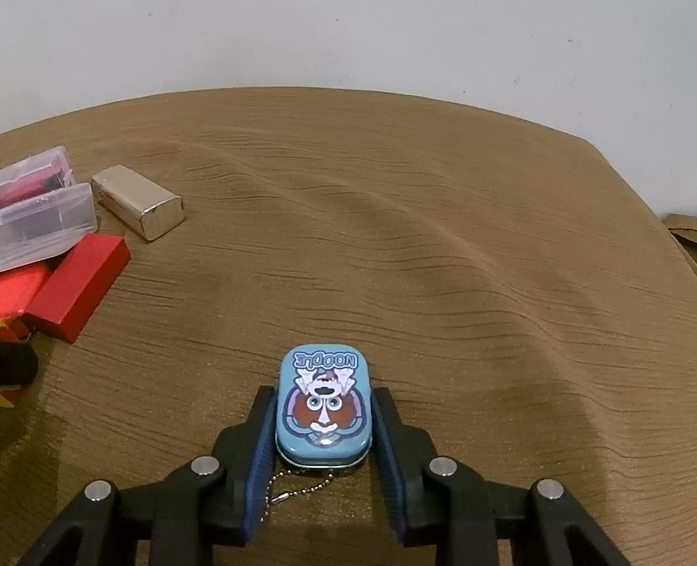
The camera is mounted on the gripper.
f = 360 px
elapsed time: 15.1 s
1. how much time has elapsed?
15.1 s
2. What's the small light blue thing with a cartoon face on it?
It's a small tin with a ball chain attached.
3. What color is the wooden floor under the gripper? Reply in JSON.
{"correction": "it's a wrinkled cloth, not a wooden floor", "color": "brown"}
4. What's the depth to the blue oval cartoon tin at <323, 406>? (Unit: cm) Round it.
11 cm
5. I want to know how far pixel <133, 388> is from the camera. (Unit: cm) Round it.
13 cm
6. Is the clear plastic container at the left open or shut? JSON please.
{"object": "clear plastic container", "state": "open"}
